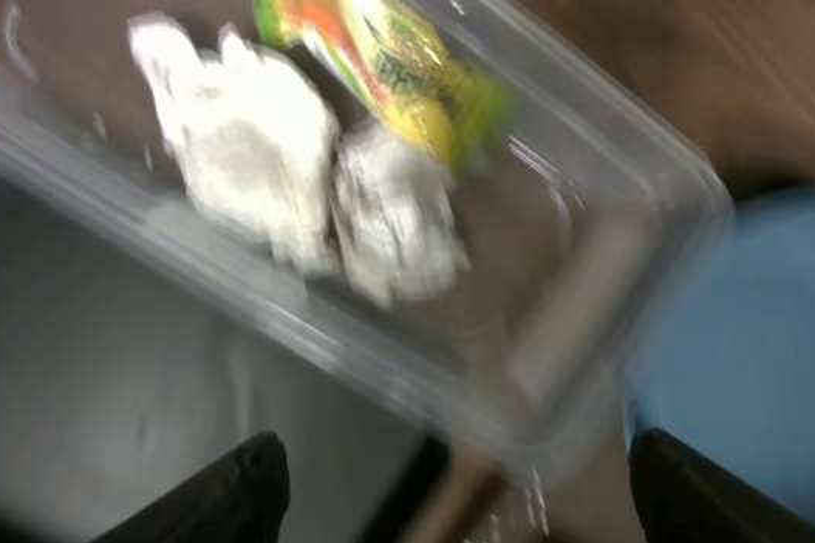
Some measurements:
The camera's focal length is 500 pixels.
The off-center distance of the blue plate at (789, 373) from the gripper centerline is 0.207 m right.
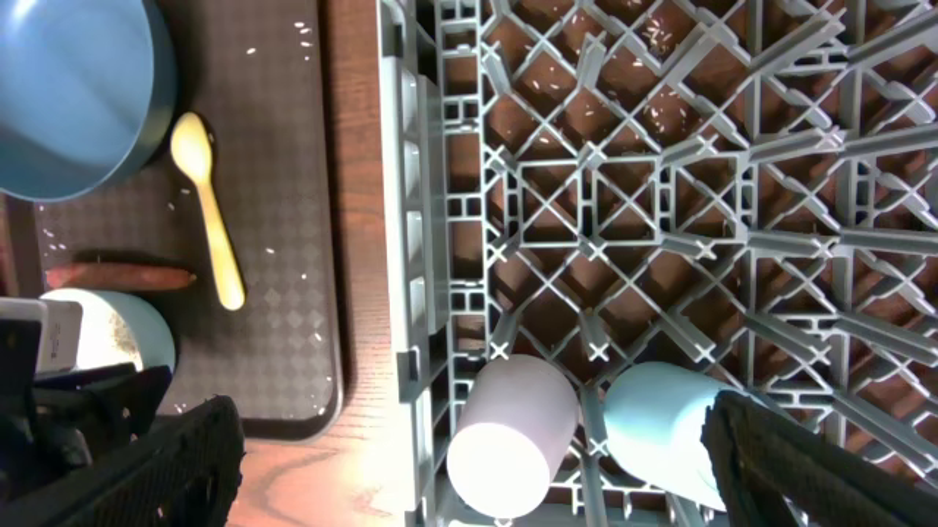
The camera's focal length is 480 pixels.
The off-center distance of the black tray at (258, 352) from the gripper centerline is 0.171 m left.
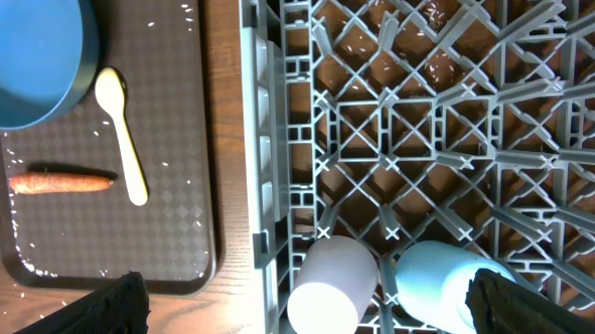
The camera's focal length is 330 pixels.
The off-center distance of the black tray at (89, 237) from the gripper centerline is 0.268 m left.
